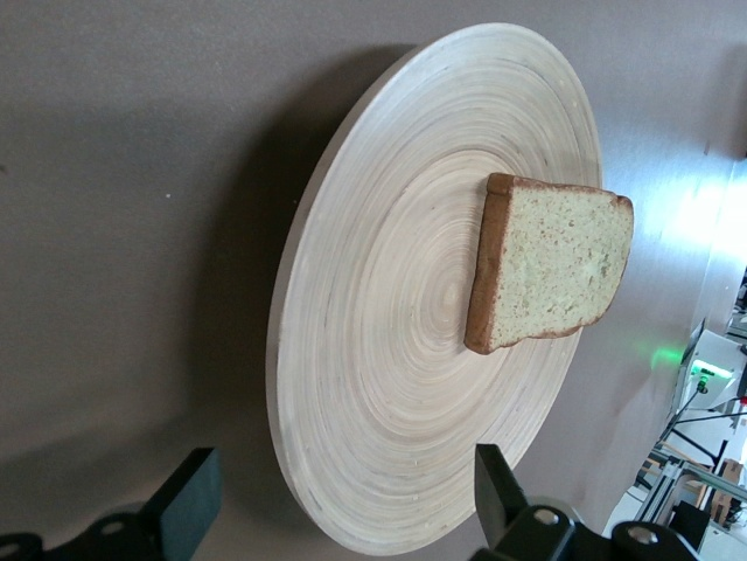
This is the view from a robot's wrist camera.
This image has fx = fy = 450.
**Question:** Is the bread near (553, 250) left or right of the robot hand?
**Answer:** right

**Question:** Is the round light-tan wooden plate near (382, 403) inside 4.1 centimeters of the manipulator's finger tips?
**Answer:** no

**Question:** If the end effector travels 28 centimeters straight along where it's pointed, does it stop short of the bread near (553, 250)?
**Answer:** no

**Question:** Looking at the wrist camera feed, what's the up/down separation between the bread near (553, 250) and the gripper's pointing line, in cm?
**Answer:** 7.3 centimeters up

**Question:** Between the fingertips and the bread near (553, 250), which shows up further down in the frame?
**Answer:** the fingertips

